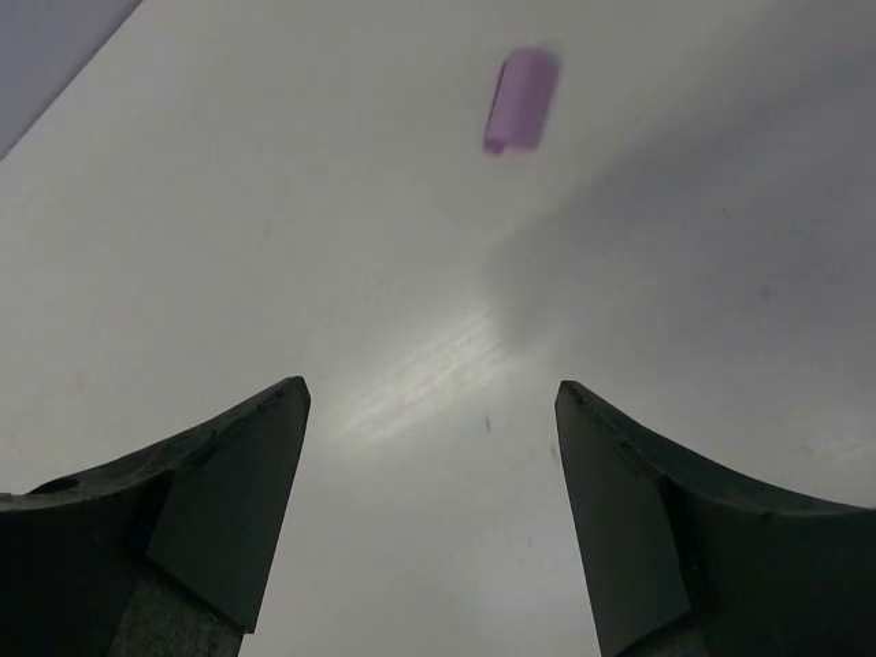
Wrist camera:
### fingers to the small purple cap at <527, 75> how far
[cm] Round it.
17

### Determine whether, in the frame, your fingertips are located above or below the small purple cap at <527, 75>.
below

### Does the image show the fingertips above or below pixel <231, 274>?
below

